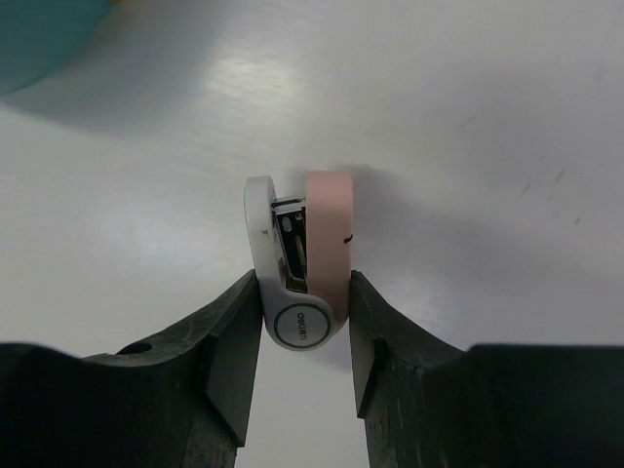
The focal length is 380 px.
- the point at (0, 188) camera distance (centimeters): 17.6
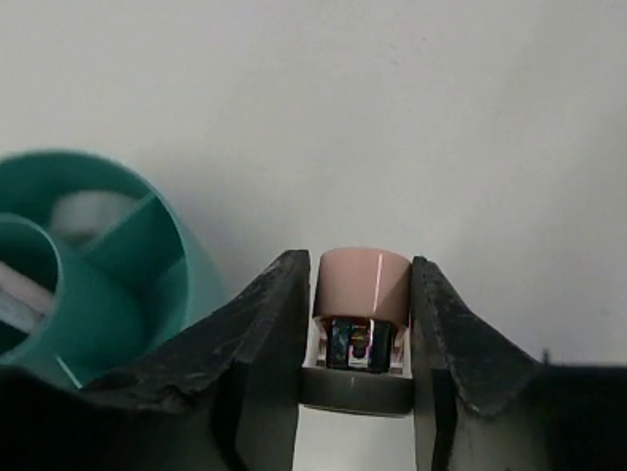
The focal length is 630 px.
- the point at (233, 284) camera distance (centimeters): 36.9
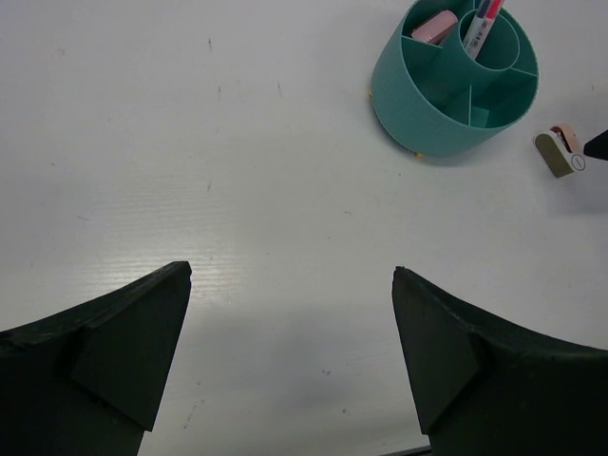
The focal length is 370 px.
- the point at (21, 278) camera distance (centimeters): 31.6
